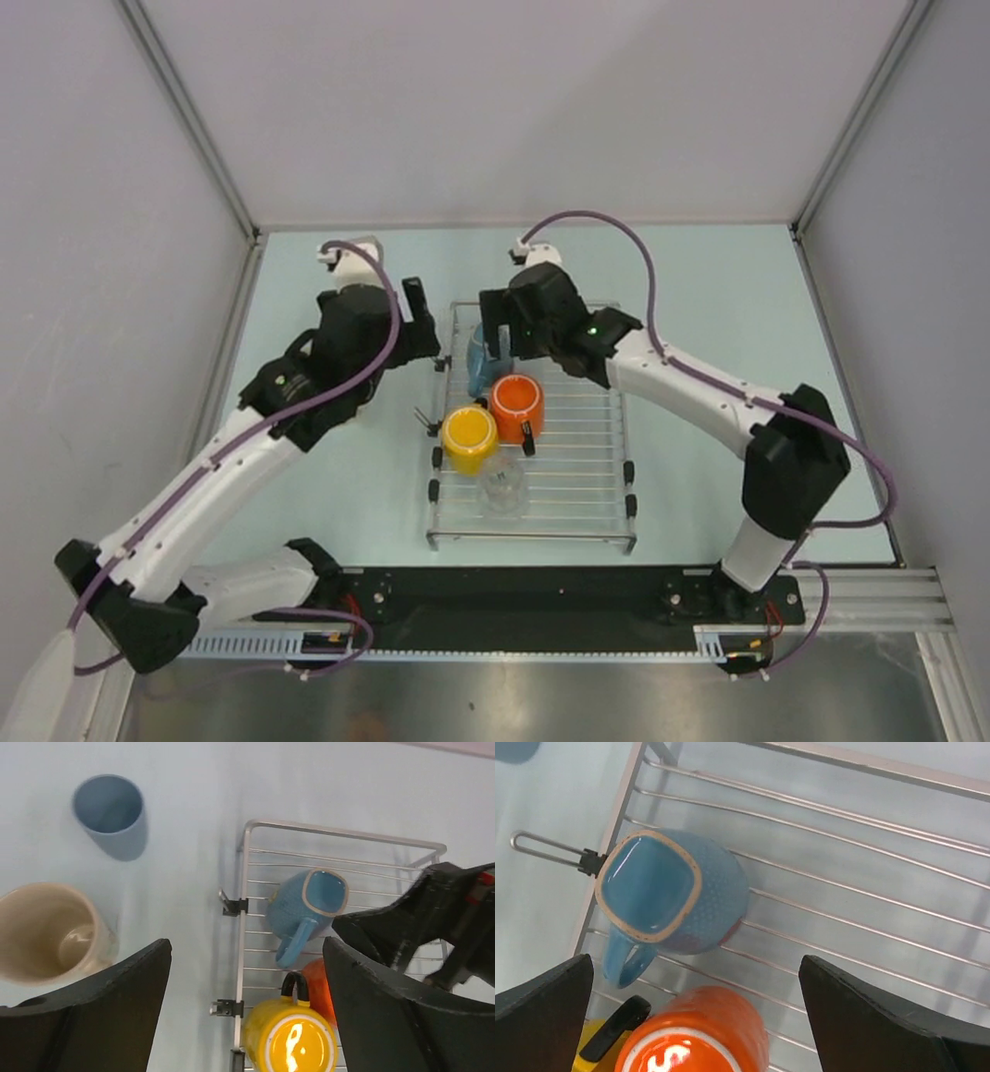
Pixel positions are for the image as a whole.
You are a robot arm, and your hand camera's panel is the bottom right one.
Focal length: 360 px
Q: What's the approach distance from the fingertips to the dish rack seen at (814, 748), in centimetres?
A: roughly 13.2 centimetres
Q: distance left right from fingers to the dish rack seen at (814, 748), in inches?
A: 2.8 inches right
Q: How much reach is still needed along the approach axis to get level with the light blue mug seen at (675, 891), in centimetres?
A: roughly 4.0 centimetres
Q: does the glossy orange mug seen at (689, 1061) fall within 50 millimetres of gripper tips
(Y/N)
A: N
